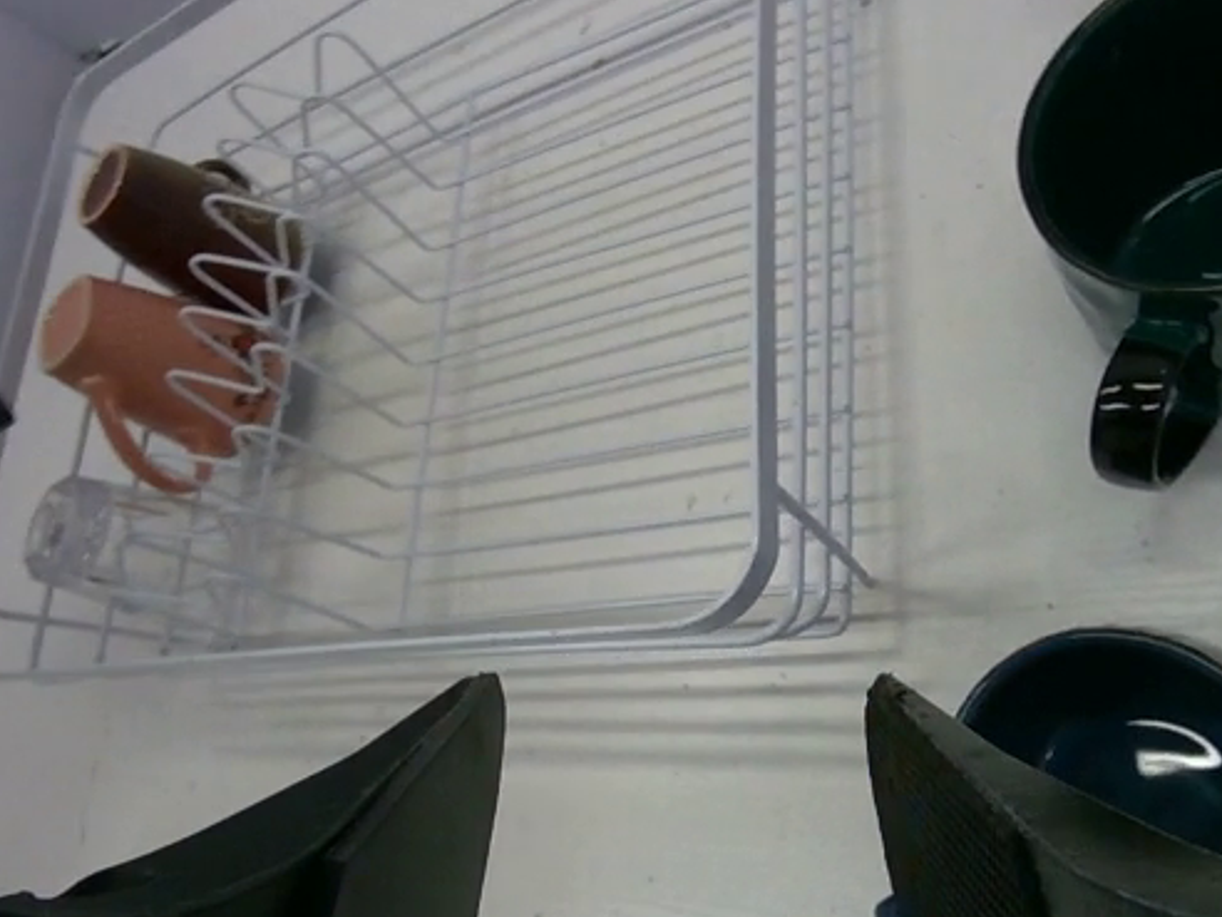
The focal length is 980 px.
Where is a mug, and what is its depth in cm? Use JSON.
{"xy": [113, 339], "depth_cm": 42.1}
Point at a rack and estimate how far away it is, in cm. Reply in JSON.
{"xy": [560, 326], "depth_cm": 42.2}
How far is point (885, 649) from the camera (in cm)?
30.7
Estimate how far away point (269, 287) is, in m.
0.48
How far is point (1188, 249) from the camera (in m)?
0.28
